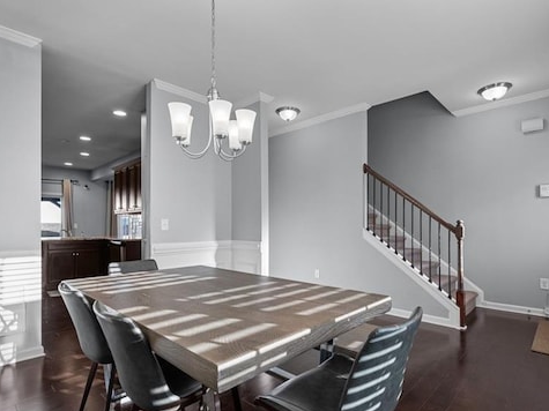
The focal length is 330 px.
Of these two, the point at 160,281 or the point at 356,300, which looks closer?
the point at 356,300

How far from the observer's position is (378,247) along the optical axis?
4120 millimetres

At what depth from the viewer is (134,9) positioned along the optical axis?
2.55m

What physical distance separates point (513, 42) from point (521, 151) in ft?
5.67

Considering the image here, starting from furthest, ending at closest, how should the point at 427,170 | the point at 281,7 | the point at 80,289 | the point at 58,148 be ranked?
the point at 58,148 → the point at 427,170 → the point at 281,7 → the point at 80,289

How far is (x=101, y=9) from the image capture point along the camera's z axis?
2.56m

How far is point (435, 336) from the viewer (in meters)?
3.16

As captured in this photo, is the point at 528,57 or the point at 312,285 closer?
the point at 312,285

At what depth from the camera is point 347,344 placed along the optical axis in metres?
2.59

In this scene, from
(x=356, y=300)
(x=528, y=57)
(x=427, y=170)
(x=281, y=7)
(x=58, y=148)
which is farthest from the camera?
(x=58, y=148)

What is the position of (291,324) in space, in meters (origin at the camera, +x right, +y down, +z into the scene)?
(0.07, 0.48, 1.27)

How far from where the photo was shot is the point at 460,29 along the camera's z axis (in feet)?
8.69

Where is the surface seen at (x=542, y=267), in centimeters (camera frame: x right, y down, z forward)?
(325, 75, 373)

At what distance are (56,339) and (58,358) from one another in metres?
0.57

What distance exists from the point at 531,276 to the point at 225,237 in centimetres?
385

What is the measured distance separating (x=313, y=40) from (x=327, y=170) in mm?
2160

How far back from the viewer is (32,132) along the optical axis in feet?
9.67

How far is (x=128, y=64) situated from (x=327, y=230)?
10.3ft

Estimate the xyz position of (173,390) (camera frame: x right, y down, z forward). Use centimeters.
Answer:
(-43, 81, 140)

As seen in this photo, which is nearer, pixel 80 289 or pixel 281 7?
pixel 80 289

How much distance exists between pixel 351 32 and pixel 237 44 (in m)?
1.00

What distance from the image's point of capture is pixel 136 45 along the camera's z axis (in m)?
3.04

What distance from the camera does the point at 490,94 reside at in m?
3.66
